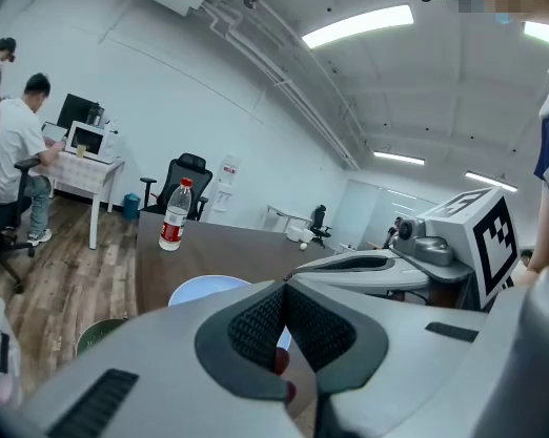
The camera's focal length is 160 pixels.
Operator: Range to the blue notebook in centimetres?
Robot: This image doesn't seem to have a blue notebook in it.
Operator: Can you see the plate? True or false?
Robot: true
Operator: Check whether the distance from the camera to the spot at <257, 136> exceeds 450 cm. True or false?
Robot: false
